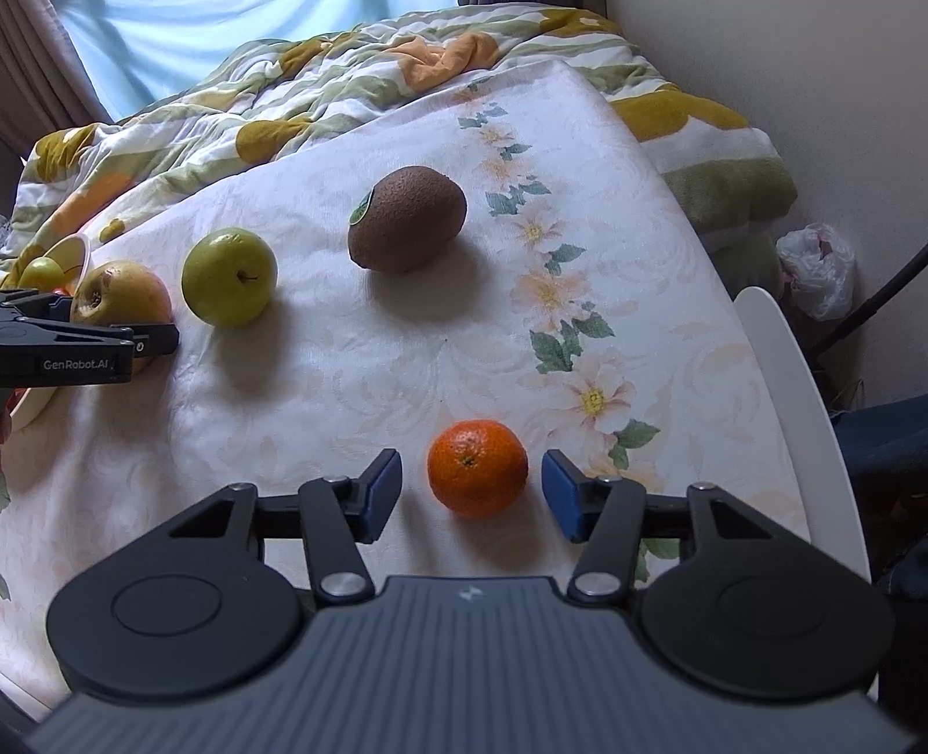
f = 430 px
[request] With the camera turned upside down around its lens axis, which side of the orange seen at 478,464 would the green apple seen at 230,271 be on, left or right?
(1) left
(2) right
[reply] (2) right
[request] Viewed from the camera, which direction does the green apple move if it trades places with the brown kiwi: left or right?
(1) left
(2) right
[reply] (2) right
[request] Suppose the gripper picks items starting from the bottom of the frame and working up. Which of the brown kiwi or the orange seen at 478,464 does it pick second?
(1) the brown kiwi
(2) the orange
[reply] (1) the brown kiwi
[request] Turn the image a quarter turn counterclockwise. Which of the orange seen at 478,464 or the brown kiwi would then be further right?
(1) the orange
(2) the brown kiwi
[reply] (1) the orange
